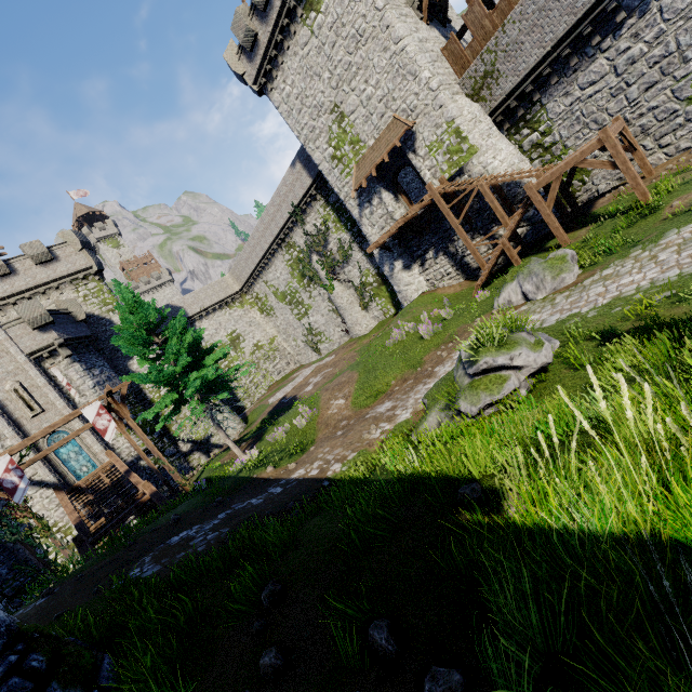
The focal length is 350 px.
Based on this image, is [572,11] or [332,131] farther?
[332,131]

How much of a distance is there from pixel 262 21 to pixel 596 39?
19.2 metres

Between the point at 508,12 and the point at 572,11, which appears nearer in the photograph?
the point at 572,11

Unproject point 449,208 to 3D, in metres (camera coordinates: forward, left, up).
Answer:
(21.59, -6.44, 8.60)

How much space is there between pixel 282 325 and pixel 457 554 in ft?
143

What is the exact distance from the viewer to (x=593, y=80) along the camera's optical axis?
16094 millimetres

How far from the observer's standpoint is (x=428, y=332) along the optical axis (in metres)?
17.1

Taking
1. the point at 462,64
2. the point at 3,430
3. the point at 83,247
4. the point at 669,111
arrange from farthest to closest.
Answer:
the point at 83,247
the point at 3,430
the point at 462,64
the point at 669,111

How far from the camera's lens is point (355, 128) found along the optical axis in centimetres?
2258

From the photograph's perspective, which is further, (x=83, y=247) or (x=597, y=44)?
(x=83, y=247)

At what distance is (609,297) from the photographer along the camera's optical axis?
9.27 m

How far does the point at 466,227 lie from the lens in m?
21.3

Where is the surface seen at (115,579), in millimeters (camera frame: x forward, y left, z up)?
(7012, 4678, -4722)

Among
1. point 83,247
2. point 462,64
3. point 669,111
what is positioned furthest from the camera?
point 83,247

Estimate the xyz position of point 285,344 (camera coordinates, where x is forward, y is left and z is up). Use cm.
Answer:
(4772, 828, 22)

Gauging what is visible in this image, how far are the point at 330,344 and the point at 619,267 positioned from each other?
32.8 metres

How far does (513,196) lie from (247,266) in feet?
105

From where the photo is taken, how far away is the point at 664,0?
13.3m

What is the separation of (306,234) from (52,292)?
72.8ft

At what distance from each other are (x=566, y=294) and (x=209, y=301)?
41.0 metres

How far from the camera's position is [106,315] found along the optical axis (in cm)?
3038

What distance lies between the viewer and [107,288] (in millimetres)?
31203

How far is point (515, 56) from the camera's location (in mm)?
17281
